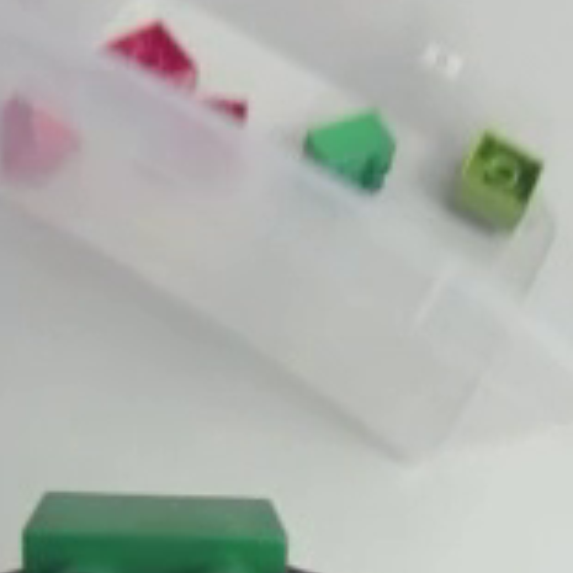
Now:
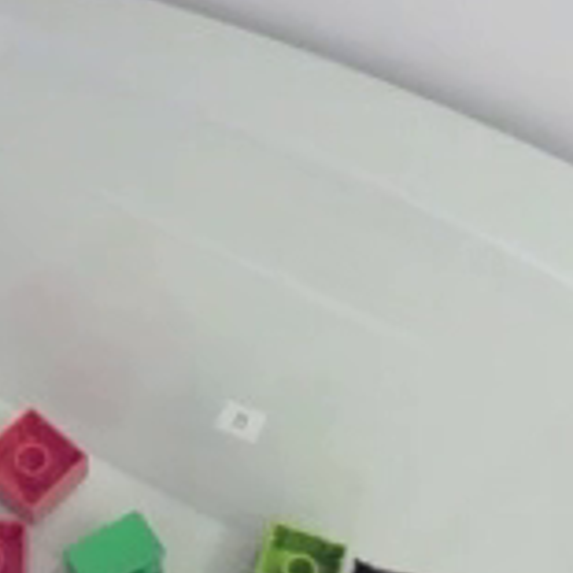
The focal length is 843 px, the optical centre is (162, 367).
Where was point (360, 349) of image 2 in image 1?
out of view
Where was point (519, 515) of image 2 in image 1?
out of view
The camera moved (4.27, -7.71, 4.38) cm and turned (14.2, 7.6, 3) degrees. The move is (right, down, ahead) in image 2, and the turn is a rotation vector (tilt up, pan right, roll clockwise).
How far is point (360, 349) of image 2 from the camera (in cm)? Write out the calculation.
In image 1: out of view, so can't triangulate
Depth ~ 23.5 cm
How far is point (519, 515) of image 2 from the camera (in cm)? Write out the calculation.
In image 1: out of view, so can't triangulate
Depth ~ 23.3 cm
